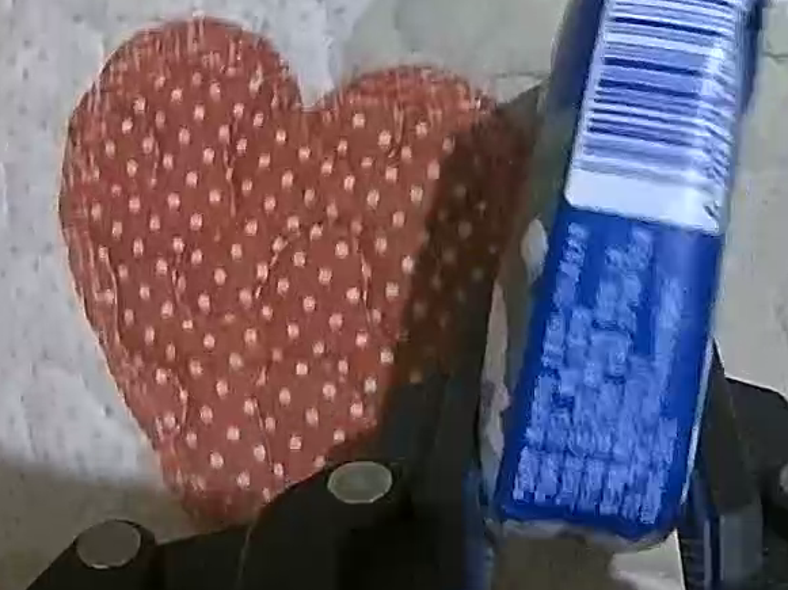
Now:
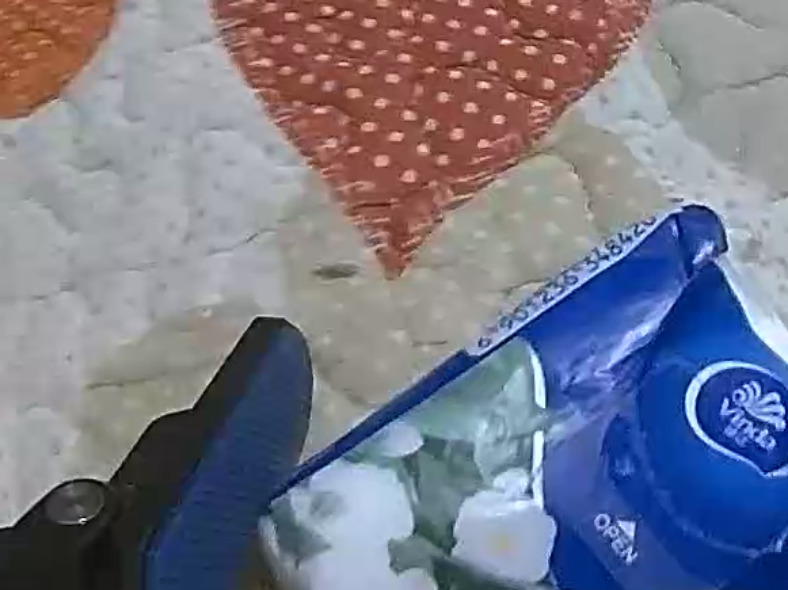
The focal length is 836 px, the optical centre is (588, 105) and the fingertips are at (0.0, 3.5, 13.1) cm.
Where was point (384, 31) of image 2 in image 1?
[234, 291]
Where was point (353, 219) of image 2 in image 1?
[186, 514]
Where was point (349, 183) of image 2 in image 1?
[183, 475]
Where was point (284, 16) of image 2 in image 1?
[131, 244]
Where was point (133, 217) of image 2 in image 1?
out of view
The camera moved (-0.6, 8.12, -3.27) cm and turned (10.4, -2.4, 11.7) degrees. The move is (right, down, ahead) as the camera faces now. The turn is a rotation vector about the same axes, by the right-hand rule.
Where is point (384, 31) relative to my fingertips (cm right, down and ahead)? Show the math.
In image 1: (234, 291)
Lens distortion: large, but it has little effect on this depth
Corrected for the turn = (234, 291) rotated by (-10.4, 2.4, -11.7) degrees = (315, 523)
Disparity in y = 523 - 31 = 492 px
Pixels from centre = 523 - 105 = 418 px
Depth = (focal length * move down - pixels from centre * move ahead) / disparity = (836 * 8.12 - 418 * (-3.27)) / 492 = (6788.32 - (-1366.86)) / 492 = 8155.18 / 492 = 16.6 cm
Right of the camera ≈ -4.2 cm
Down from the camera ≈ -1.5 cm
From the fingertips = (right, down, depth) - fingertips = (-4.2, -1.5, 16.6) - (0.0, 3.5, 13.1) = (-4.2, -5.0, 3.5) cm
Between the fingers? no
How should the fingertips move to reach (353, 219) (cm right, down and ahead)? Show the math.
In image 1: (186, 514)
Lens distortion: too large to triangulate
Depth by eye ≈ 13.7 cm
Right of the camera ≈ -4.0 cm
Down from the camera ≈ 1.9 cm
From the fingertips = (right, down, depth) - fingertips = (-4.0, 1.9, 13.7) - (0.0, 3.5, 13.1) = (-4.0, -1.6, 0.6) cm
Between the fingers? maybe
